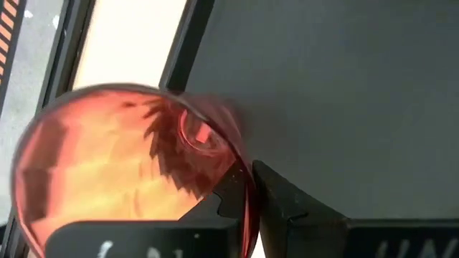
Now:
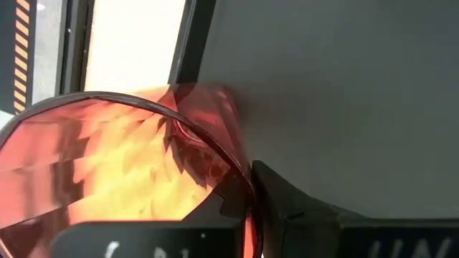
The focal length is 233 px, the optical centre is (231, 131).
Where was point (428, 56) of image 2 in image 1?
[388, 85]
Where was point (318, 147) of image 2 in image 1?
[293, 160]
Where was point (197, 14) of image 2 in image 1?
[191, 30]
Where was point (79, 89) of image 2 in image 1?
[67, 89]
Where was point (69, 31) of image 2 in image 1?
[64, 33]
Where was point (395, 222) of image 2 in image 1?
on the gripper
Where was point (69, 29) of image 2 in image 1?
[65, 31]
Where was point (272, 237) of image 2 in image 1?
on the gripper
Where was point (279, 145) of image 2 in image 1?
[257, 157]
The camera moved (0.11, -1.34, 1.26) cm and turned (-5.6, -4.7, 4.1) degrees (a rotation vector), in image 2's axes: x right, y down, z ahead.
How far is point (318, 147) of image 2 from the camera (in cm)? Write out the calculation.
In image 1: (293, 160)
Lens distortion: small
Without the rotation = (293, 160) rotated by (5.6, 4.7, -4.1) degrees = (315, 132)
Disparity in y = 132 - 147 = -15 px
Pixels from centre = 132 - 131 = 1 px
Depth = (focal length · move down - pixels from centre · move ahead) / disparity = (233 · (-1.34) - 1 · 1.26) / (-15) = (-312.22 - 1.26) / (-15) = -313.48 / (-15) = 20.9 cm
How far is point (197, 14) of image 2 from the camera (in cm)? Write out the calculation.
In image 1: (191, 30)
Lens distortion: small
Without the rotation = (191, 30) rotated by (5.6, 4.7, -4.1) degrees = (201, 6)
Disparity in y = 6 - 14 = -8 px, too small to triangulate
Estimated depth ≈ 19.9 cm
